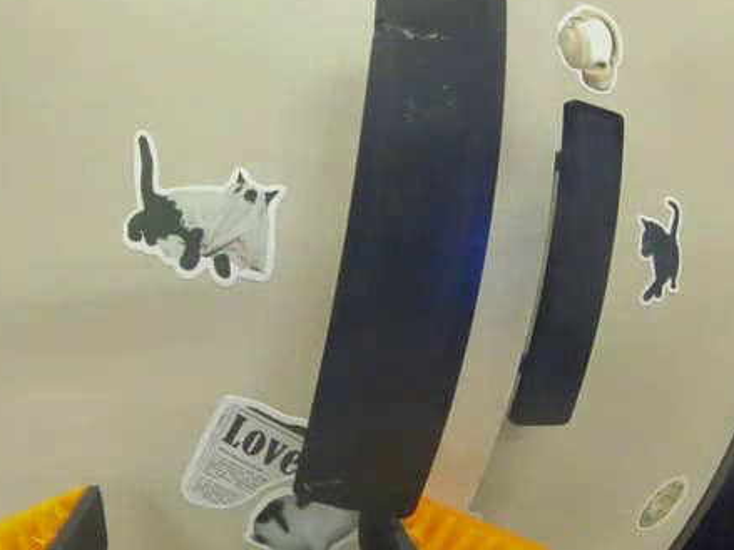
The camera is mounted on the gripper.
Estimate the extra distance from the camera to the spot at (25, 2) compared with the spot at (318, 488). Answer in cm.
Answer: ~2.1 cm
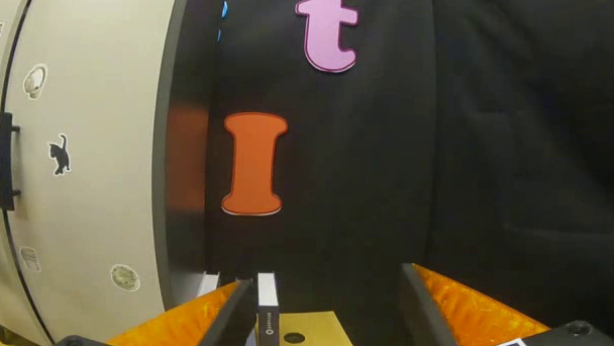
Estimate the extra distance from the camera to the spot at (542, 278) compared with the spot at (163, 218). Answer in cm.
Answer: ~25.1 cm
